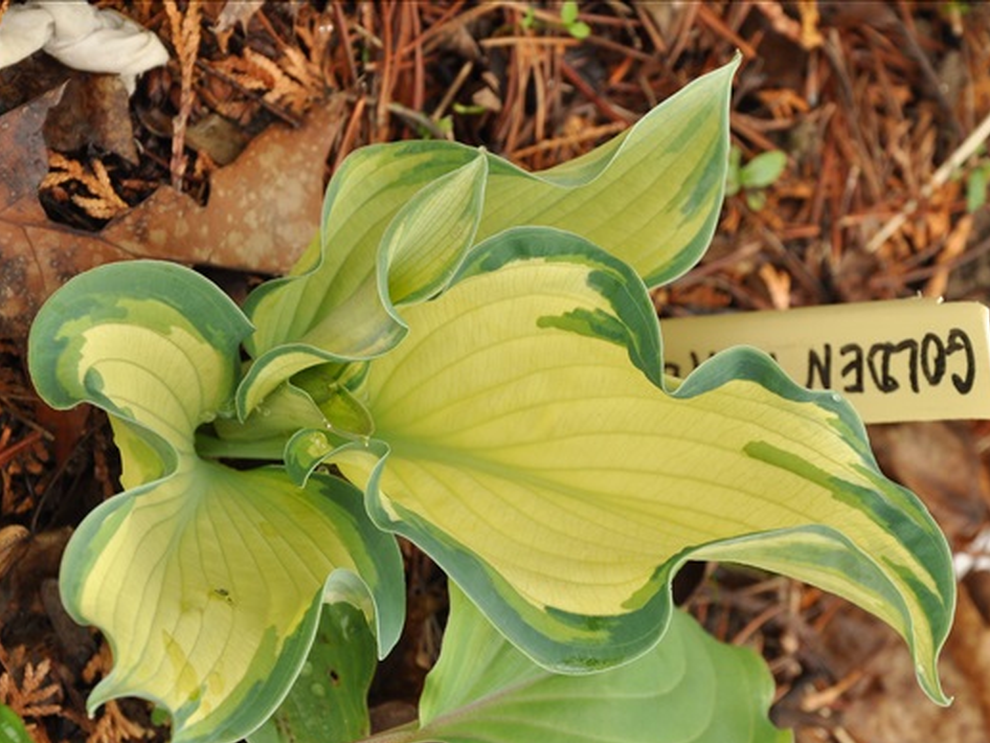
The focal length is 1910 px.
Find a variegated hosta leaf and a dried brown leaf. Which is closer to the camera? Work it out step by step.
Variegated hosta leaf: at (625, 466), depth ≈ 36.0 cm
Dried brown leaf: at (242, 205), depth ≈ 39.9 cm
Compare the depths: 36.0 < 39.9
Answer: variegated hosta leaf
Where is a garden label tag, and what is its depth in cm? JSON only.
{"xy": [864, 355], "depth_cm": 40.9}
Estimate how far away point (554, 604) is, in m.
0.35
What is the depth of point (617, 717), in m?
0.39
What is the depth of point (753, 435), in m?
0.35
